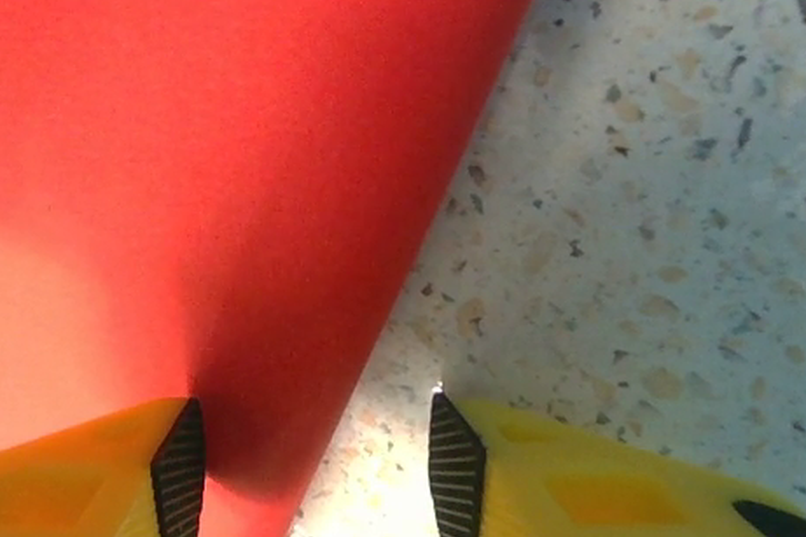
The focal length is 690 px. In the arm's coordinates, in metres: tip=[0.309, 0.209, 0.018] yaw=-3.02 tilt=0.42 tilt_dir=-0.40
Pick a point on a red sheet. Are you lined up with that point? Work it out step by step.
Red sheet: pixel (151, 25)
Going straight down, the gripper lands at: (336, 399)
Offset right in the image ≈ -0.025 m
Offset up in the image ≈ 0.054 m
Image right, in the arm's axes = (cos(yaw), sin(yaw)) = (cos(-3.02), sin(-3.02)) = (-0.993, -0.121)
Image up, in the arm's axes = (-sin(yaw), cos(yaw)) = (0.121, -0.993)
Move = offset right · image right + offset up · image up = -0.025 · (-0.993, -0.121) + 0.054 · (0.121, -0.993) = (0.031, -0.051) m
New position = tip + move = (0.309, 0.209) + (0.031, -0.051) = (0.340, 0.158) m
Distance to move = √(0.031² + (-0.051)²) = 0.060 m
Lined up (within 0.02 m)? 0.060 ≥ 0.02, so no
